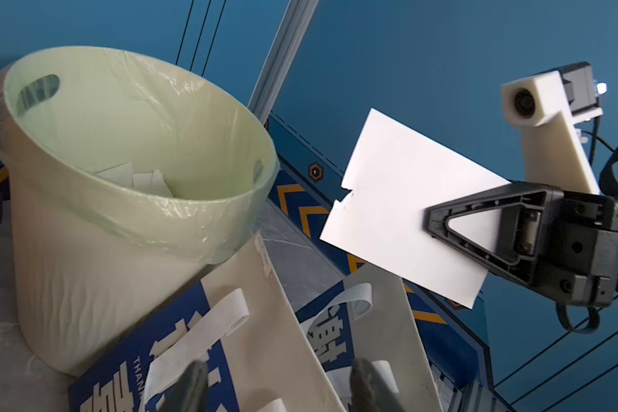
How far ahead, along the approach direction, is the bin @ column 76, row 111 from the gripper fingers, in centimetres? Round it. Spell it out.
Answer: Thirty-five centimetres.
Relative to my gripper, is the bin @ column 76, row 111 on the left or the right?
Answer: Left.
